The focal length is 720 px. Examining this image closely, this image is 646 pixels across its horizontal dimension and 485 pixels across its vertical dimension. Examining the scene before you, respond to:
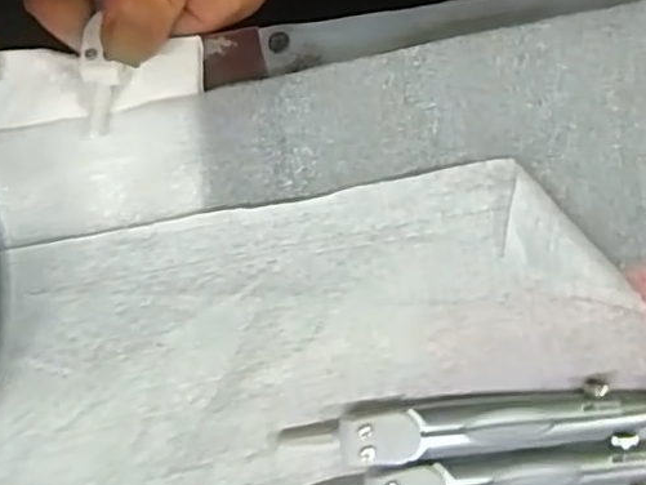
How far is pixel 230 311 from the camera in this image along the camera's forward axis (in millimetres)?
233

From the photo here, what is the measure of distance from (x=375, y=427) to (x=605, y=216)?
95 mm

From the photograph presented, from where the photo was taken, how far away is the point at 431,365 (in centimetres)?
22.8

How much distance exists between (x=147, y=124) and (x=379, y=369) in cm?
10.8

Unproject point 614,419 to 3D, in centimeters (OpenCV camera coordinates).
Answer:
(8.9, 5.3, 22.4)

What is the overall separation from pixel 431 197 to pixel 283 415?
8.0cm

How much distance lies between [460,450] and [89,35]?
0.574 ft

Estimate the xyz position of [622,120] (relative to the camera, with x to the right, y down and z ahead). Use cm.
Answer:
(9.2, -3.7, 21.3)

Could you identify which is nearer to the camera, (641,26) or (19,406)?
(641,26)

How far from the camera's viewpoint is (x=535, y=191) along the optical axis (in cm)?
21.3

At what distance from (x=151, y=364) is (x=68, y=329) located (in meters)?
0.028

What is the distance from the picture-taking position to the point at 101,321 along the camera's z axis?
9.35 inches

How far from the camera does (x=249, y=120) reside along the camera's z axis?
0.737ft

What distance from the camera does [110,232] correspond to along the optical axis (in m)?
0.239

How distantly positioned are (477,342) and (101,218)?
12.6 cm

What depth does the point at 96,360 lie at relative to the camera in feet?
0.778

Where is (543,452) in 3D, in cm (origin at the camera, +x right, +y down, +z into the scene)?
(6.7, 6.2, 22.5)

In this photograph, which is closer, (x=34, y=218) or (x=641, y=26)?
(x=641, y=26)

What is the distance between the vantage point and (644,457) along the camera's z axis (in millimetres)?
222

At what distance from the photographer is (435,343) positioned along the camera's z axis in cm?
22.7

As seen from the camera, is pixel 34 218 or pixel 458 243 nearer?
pixel 458 243
